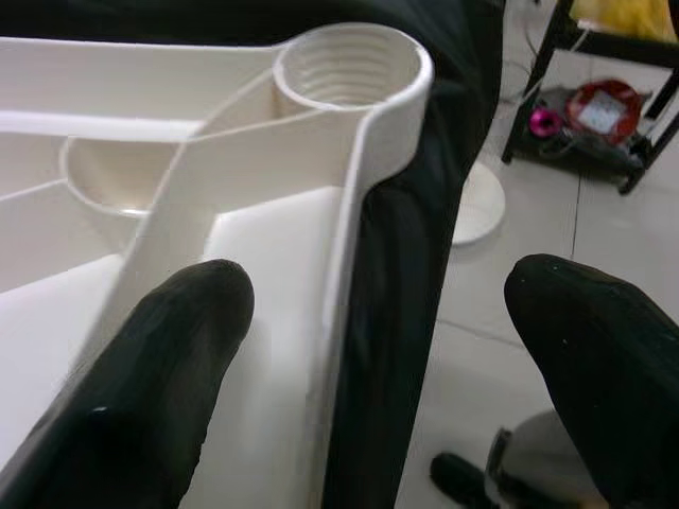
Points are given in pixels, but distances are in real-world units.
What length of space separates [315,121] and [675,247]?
108.3 centimetres

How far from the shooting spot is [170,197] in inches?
5.49

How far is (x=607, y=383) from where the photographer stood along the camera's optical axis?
0.224 ft

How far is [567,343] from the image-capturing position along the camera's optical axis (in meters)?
0.08

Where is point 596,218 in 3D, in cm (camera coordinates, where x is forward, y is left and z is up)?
(98.3, -59.6, 7.6)

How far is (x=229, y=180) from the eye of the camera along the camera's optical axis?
0.16 m

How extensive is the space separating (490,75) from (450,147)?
0.205 feet

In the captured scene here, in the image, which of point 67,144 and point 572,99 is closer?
point 67,144

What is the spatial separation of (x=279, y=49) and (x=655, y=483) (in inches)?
6.86

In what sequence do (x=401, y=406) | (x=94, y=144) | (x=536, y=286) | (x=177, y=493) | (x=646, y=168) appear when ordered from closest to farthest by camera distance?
(x=177, y=493) → (x=536, y=286) → (x=401, y=406) → (x=94, y=144) → (x=646, y=168)

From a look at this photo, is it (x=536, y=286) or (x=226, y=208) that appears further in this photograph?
(x=226, y=208)

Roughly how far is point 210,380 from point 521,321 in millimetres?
68

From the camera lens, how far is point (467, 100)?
20.0 cm

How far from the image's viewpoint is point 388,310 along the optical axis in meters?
0.14

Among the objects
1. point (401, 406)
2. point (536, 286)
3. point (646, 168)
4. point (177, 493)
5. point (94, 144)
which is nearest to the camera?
point (177, 493)

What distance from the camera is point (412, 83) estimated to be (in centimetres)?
16.8

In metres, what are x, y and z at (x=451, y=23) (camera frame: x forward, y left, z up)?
(0.217, -0.057, 0.116)

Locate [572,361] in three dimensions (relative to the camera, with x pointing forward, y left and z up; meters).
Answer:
(0.078, -0.043, -0.020)

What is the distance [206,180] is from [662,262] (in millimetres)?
1064

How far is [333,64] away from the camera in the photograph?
7.11 inches

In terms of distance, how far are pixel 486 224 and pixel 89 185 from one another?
2.843 feet

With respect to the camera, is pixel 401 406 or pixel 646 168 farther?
pixel 646 168

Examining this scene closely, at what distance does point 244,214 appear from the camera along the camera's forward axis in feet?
0.53
